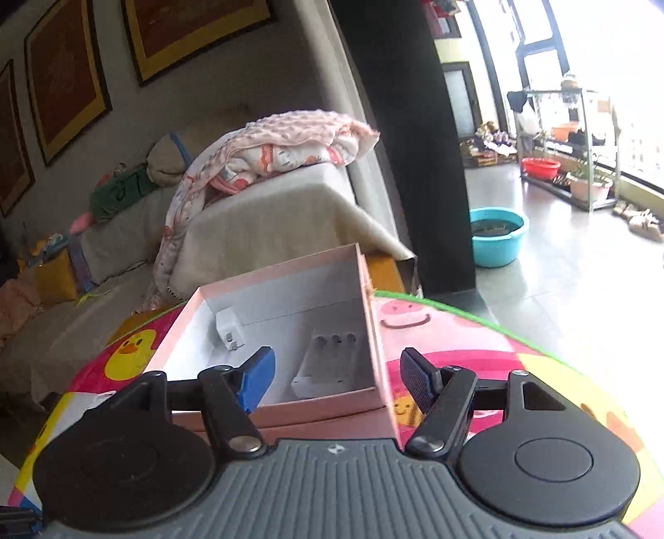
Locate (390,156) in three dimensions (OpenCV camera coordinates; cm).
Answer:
(16.0, -36.4, 85.5)

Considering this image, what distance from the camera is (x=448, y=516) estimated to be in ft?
0.12

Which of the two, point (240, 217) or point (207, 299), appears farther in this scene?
point (240, 217)

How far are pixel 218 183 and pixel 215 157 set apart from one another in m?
0.04

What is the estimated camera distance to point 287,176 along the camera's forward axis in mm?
466

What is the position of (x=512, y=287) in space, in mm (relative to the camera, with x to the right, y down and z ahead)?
(707, 29, 1099)

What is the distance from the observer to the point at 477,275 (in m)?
1.23

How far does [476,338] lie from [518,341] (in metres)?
0.06

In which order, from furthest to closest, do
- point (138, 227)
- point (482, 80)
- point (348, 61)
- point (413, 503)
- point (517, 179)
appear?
point (482, 80), point (517, 179), point (138, 227), point (348, 61), point (413, 503)

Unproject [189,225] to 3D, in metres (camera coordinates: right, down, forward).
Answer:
(-0.241, -0.090, 0.461)

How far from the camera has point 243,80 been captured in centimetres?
99.7

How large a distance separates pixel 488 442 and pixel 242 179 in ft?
1.62

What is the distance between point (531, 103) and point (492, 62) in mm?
1288

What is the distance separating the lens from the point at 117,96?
1.02m

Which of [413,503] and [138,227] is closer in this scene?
[413,503]

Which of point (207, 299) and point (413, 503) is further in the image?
point (207, 299)

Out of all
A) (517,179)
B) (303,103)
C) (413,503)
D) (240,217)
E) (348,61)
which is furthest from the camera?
(517,179)

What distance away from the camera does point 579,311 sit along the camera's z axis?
866 millimetres

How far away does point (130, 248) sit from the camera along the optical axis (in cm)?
113.7

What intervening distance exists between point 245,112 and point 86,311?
0.94 meters

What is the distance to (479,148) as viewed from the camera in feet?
8.93

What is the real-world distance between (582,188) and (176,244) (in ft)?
6.86

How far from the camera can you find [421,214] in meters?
0.97
